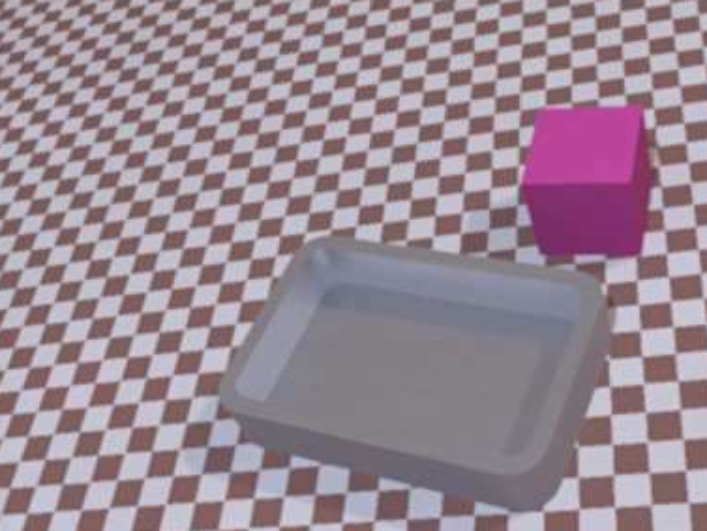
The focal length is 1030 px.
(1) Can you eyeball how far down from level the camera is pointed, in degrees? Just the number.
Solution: 45
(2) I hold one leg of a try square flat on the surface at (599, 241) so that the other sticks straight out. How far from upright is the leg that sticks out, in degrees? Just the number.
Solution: 90
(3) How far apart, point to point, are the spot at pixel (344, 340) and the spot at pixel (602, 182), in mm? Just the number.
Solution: 98
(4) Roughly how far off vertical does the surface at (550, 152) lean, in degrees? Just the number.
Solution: 90
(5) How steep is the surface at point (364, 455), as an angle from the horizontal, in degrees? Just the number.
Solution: 90
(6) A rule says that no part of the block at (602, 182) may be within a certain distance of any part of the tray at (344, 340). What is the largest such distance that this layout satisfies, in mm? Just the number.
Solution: 20
